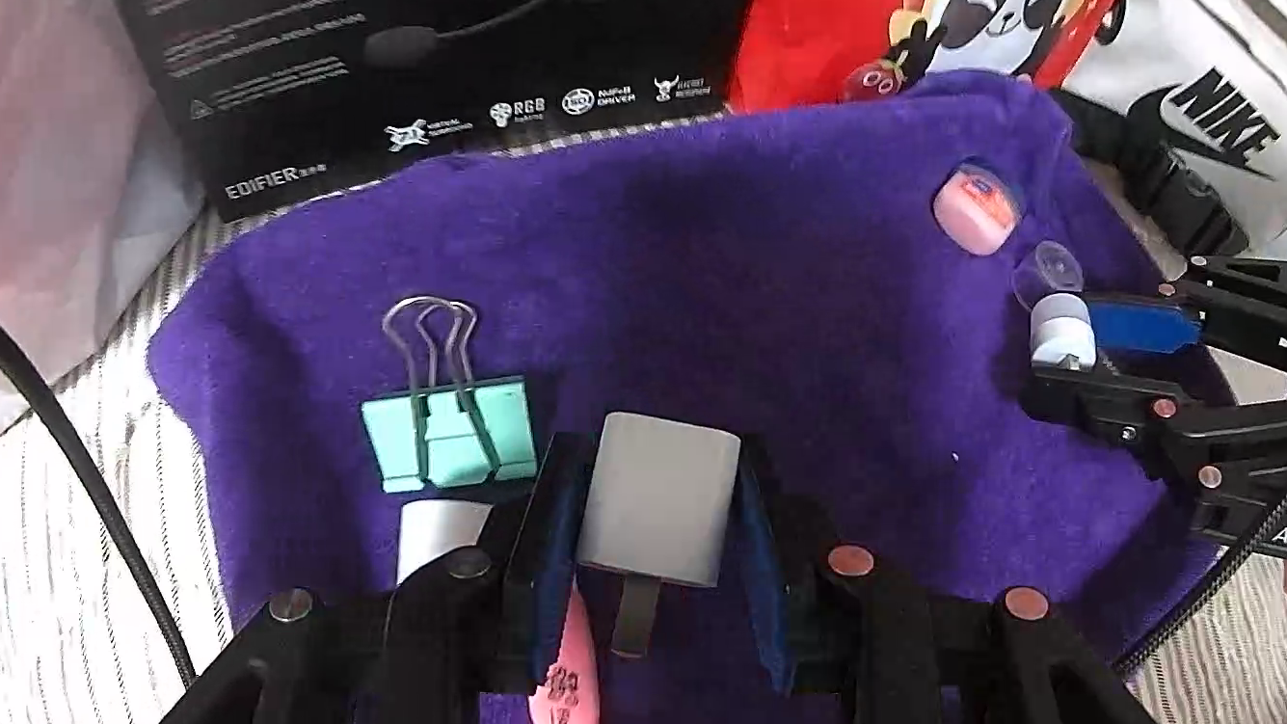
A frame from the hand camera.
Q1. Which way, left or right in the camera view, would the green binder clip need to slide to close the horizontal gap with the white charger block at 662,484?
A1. right

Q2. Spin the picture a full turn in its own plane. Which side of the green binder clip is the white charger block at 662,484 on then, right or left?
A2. right

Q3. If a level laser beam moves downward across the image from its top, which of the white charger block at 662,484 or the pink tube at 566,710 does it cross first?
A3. the white charger block

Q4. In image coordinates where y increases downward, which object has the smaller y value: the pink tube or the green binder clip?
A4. the green binder clip

